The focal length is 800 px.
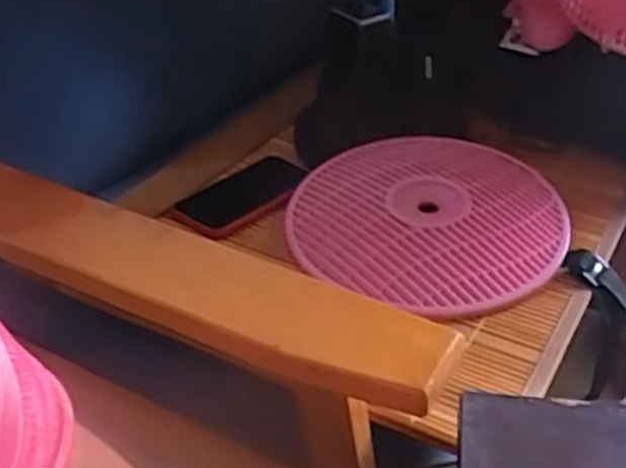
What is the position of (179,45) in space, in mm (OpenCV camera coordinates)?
(-187, -270, 1178)

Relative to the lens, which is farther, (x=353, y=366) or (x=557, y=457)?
(x=353, y=366)

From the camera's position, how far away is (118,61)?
1.20 metres

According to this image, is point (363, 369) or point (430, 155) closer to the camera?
point (363, 369)

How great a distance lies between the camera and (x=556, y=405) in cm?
42.6

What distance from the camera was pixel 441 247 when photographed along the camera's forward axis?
0.70m

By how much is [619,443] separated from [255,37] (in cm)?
85.2

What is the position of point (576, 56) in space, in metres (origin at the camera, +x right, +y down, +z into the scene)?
(0.304, -0.206, 0.891)

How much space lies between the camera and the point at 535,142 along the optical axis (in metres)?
0.92

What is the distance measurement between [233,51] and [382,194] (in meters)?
0.47

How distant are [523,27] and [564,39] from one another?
0.08 metres

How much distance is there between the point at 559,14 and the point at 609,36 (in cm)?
6.2

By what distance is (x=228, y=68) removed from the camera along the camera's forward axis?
1163 mm

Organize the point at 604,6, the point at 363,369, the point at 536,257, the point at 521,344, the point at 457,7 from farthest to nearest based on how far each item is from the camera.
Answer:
the point at 457,7, the point at 604,6, the point at 536,257, the point at 521,344, the point at 363,369

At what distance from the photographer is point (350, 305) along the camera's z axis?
1.572 ft

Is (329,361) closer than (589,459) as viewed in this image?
No

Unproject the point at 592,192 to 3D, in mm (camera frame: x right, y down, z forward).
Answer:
(306, -46, 846)

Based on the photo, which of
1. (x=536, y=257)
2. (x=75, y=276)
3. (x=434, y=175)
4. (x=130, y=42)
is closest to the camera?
(x=75, y=276)

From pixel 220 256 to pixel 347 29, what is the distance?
1.945 ft

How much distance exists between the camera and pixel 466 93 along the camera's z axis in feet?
3.23

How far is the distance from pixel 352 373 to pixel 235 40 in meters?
0.79

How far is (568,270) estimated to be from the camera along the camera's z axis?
0.70 meters

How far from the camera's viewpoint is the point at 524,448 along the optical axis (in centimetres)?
40.5
